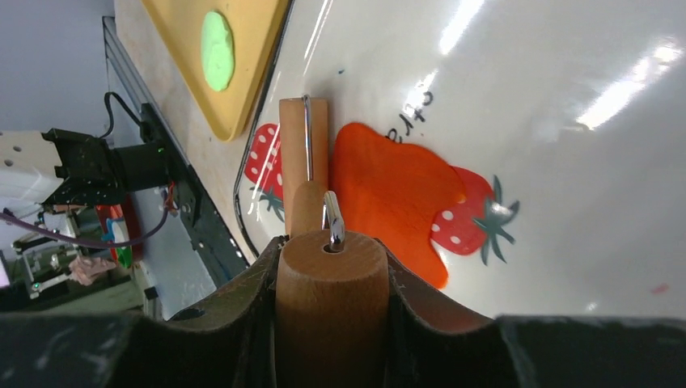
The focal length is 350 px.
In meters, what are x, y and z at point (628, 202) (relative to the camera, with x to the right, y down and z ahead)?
(0.102, 0.002, 0.123)

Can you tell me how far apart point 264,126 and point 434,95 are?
0.535 feet

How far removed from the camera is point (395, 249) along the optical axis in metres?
0.213

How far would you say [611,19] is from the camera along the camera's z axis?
0.114 m

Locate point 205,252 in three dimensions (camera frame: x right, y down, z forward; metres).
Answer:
(-0.191, 0.078, 0.484)

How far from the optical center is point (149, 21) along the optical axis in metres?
0.441

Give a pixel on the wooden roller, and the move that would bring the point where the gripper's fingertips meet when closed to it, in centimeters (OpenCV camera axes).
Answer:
[299, 137], offset (-2.3, -5.6, 6.6)

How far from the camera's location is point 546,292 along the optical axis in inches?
6.02

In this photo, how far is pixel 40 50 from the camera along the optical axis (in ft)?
1.891

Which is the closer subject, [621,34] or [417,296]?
[417,296]

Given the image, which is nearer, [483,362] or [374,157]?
[483,362]

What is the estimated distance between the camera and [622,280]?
0.130 m

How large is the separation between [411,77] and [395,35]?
23 mm

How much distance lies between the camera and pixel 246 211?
35.6 cm

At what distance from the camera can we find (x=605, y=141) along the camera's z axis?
4.85 inches

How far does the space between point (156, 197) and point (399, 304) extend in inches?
25.03

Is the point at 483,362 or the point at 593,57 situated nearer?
the point at 483,362

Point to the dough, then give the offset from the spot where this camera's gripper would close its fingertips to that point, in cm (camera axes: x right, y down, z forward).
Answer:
(389, 195), offset (3.1, -2.1, 5.6)

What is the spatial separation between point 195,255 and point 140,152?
0.544 feet
